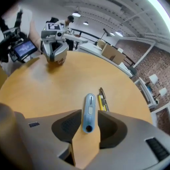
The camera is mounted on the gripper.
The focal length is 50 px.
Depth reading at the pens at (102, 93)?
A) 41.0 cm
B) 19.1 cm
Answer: B
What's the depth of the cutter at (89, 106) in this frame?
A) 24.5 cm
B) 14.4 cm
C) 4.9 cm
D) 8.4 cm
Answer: B
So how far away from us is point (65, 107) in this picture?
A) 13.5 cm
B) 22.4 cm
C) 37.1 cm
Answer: A
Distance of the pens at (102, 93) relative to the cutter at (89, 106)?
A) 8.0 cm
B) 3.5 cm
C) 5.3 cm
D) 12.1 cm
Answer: A
